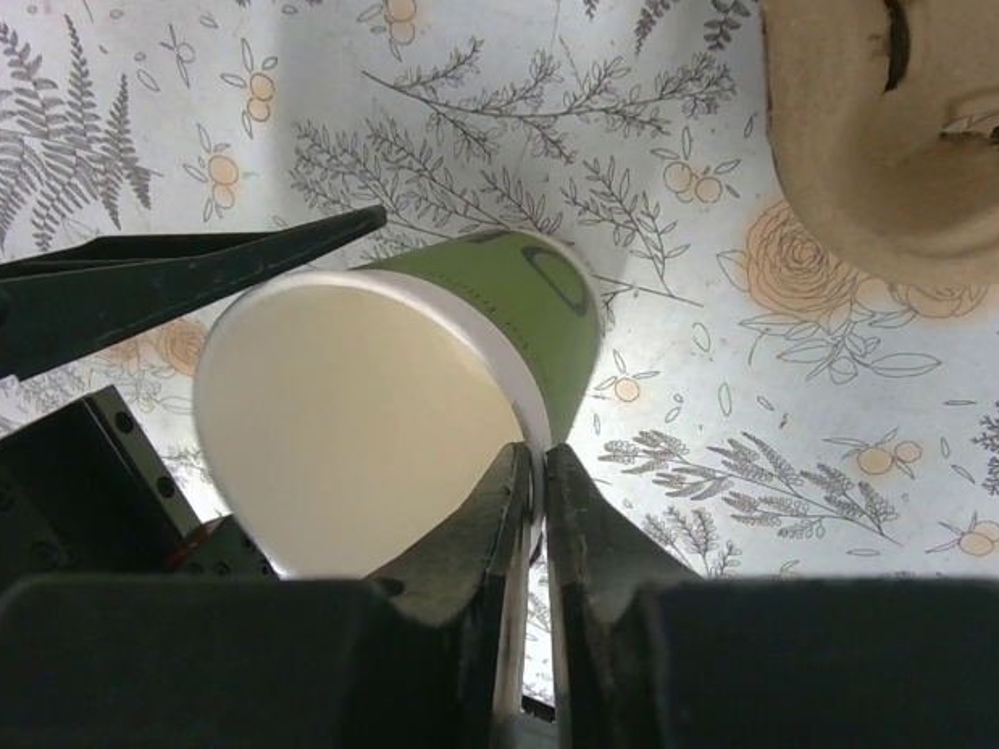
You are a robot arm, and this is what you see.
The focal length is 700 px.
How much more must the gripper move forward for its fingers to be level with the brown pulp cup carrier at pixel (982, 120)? 0.079 m in the pointing direction.
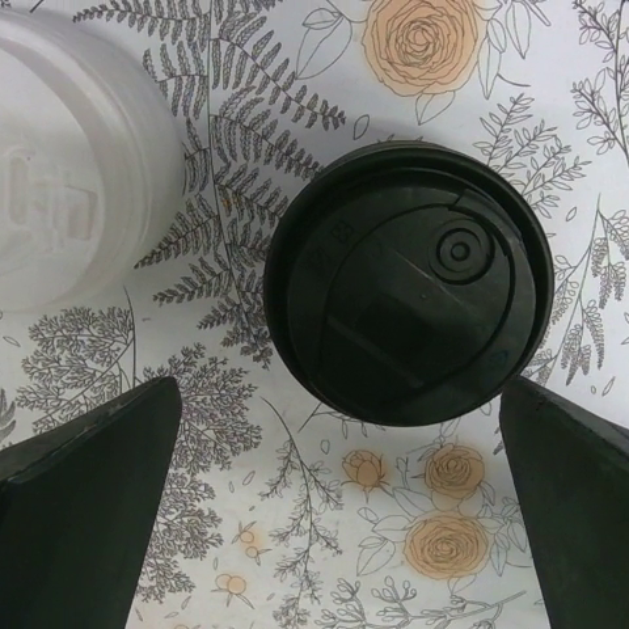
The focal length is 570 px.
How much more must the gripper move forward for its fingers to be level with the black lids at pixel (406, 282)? 0.029 m in the pointing direction.
